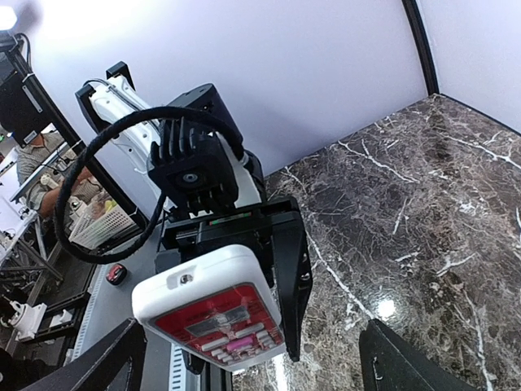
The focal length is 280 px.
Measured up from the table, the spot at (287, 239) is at 26.4 centimeters.
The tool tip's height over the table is 29.2 centimeters.
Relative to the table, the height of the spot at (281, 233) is 26.6 centimeters.
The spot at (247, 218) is 27.2 centimeters above the table.
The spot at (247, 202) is 27.0 centimeters above the table.
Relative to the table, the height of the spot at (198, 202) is 30.8 centimeters.
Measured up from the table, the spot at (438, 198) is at 0.0 centimeters.
